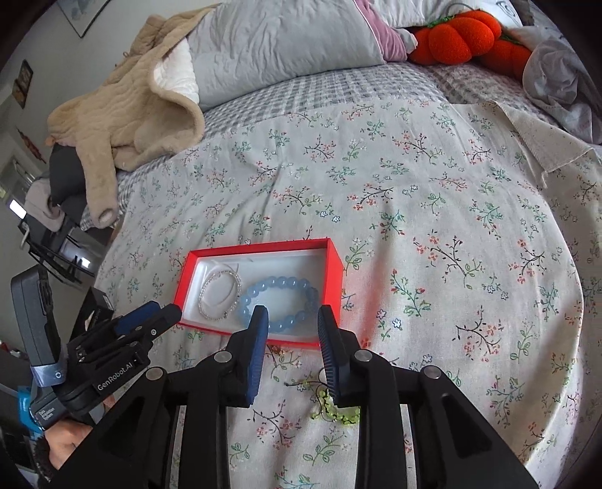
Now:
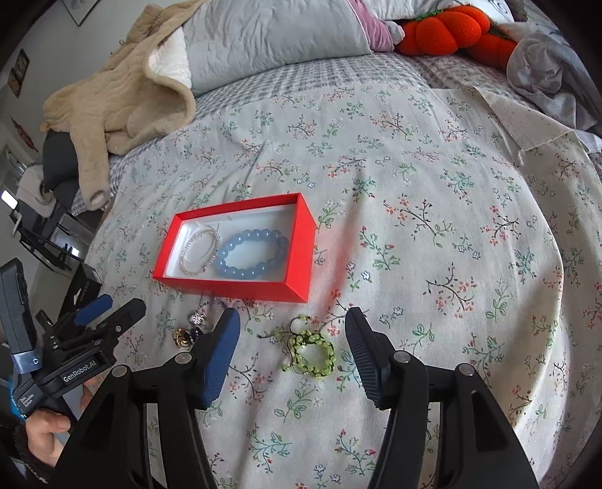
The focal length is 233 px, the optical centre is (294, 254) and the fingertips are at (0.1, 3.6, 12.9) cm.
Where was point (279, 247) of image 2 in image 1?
[309, 299]
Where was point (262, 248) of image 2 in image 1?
[289, 298]
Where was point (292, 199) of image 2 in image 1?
[321, 244]
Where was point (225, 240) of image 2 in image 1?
[247, 286]
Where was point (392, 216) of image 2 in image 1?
[422, 256]
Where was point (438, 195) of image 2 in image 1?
[468, 230]
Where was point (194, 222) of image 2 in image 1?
[211, 261]
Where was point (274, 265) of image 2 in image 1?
[303, 319]
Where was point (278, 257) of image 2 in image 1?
[308, 309]
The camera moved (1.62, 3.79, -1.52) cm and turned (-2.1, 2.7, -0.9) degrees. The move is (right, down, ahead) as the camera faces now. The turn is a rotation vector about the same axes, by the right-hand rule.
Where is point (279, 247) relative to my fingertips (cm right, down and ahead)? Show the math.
Same point in image 1: (309, 299)
Lens distortion: small
Without the rotation = (309, 299) rotated by (2.1, -2.7, 0.9) degrees = (297, 290)
Parallax in y = 290 - 247 = 43 px
Pixels from centre = 290 - 254 = 36 px
Depth = (focal length * move down - pixels from centre * move ahead) / parallax = (233 * 3.79 - 36 * (-1.52)) / 43 = (883.07 - (-54.72)) / 43 = 937.79 / 43 = 21.8 cm
Right of the camera = (x - centre x) * depth / focal length = (279 - 294) * 21.8 / 233 = -1.4 cm
Down from the camera = (y - centre y) * depth / focal length = (247 - 254) * 21.8 / 233 = -0.7 cm
From the fingertips = (right, down, depth) - fingertips = (-1.4, -0.7, 21.8) - (0.1, 3.6, 12.9) = (-1.5, -4.3, 8.9) cm
Between the fingers? no
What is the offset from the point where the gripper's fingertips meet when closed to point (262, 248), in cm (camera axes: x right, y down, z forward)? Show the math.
Same point in image 1: (289, 298)
Lens distortion: small
Without the rotation = (289, 298) rotated by (2.1, -2.7, 0.9) degrees = (277, 289)
Parallax in y = 289 - 248 = 41 px
Pixels from centre = 289 - 254 = 35 px
Depth = (focal length * move down - pixels from centre * move ahead) / parallax = (233 * 3.79 - 35 * (-1.52)) / 41 = (883.07 - (-53.2)) / 41 = 936.27 / 41 = 22.8 cm
Right of the camera = (x - centre x) * depth / focal length = (262 - 294) * 22.8 / 233 = -3.1 cm
Down from the camera = (y - centre y) * depth / focal length = (248 - 254) * 22.8 / 233 = -0.6 cm
From the fingertips = (right, down, depth) - fingertips = (-3.1, -0.6, 22.8) - (0.1, 3.6, 12.9) = (-3.2, -4.2, 9.9) cm
Between the fingers? no
